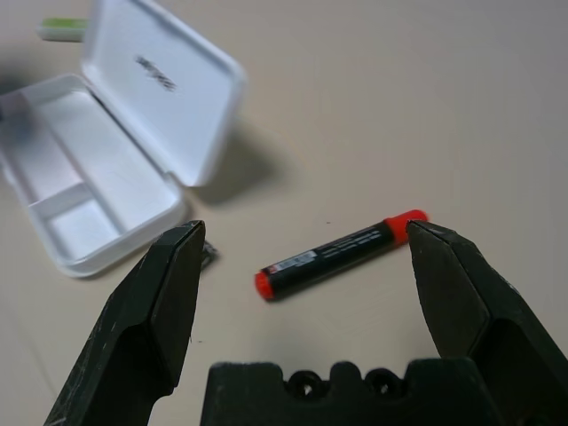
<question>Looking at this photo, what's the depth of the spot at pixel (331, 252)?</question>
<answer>About 20.8 centimeters</answer>
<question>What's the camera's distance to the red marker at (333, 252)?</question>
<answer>About 20.8 centimeters</answer>
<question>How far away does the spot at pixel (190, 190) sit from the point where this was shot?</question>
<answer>About 25.1 centimeters</answer>
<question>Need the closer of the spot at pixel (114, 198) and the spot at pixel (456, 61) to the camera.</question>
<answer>The spot at pixel (114, 198)</answer>
